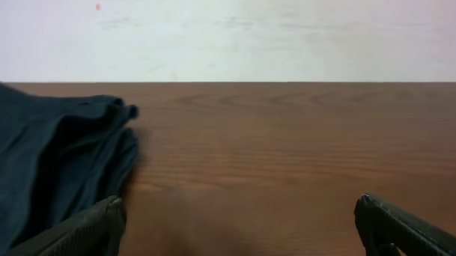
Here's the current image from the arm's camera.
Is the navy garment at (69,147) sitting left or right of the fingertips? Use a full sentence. In this image, the navy garment at (69,147) sits on the gripper's left.
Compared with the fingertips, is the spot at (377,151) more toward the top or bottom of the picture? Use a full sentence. The spot at (377,151) is nearer the top of the picture than the fingertips.
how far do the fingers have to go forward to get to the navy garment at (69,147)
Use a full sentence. In the pointing direction, the distance still to close between the jaws and the navy garment at (69,147) is 11.6cm.
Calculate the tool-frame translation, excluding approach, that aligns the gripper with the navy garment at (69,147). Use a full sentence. The alignment correction needed for the navy garment at (69,147) in gripper coordinates is 15.7cm left and 4.5cm down.
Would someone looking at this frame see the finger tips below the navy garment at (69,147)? Yes.
